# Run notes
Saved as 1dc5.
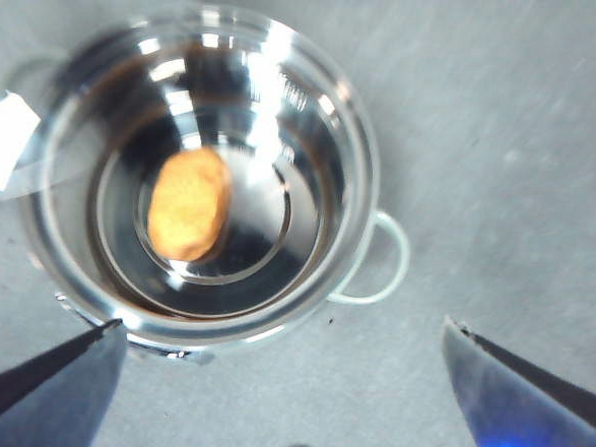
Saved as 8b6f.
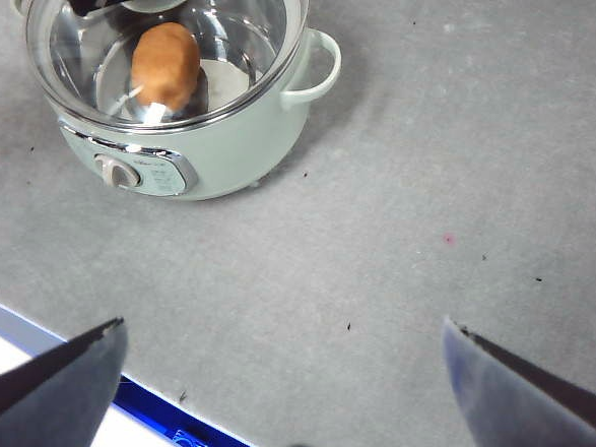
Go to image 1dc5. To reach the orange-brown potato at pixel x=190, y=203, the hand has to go left.
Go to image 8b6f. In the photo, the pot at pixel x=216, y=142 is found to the left of the gripper.
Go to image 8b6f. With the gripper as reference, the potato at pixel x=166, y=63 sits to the left.
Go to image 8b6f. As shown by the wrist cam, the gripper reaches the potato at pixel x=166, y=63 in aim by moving up.
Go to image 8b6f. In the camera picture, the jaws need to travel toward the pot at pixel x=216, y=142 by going up.
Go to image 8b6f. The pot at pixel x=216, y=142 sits 37.6 cm from the camera.
